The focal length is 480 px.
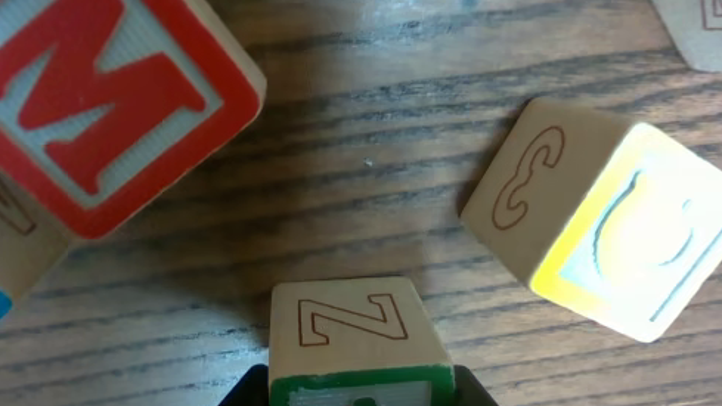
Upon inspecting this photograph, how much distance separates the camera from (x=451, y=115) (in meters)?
0.095

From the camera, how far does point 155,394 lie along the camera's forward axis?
104mm

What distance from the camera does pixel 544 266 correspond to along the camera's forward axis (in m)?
0.073

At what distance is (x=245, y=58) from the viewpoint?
0.210 ft

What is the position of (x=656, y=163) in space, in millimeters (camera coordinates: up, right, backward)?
(6, 43, -71)

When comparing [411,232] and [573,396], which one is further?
[573,396]

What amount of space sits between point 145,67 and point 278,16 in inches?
1.37

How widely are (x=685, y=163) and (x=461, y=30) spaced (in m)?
0.044

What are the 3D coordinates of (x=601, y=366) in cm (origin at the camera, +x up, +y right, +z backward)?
(-4.2, 6.2, -12.2)

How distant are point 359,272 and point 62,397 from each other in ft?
0.230

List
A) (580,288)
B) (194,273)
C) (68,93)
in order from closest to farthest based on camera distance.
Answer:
(68,93)
(580,288)
(194,273)

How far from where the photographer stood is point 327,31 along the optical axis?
0.087m

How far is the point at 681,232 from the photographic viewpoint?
0.075 m

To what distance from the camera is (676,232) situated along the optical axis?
0.247ft

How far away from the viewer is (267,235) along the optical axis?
9.7 centimetres

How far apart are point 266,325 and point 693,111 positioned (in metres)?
0.102

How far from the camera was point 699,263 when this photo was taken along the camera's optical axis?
0.078m

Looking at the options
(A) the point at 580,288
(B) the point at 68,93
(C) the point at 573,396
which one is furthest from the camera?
(C) the point at 573,396

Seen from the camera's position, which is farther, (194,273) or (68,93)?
(194,273)

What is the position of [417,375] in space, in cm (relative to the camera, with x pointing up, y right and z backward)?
(-2.7, 0.9, -7.4)

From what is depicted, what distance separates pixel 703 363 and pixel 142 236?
0.145m

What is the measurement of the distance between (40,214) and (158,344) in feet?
0.124

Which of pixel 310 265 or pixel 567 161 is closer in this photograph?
pixel 567 161
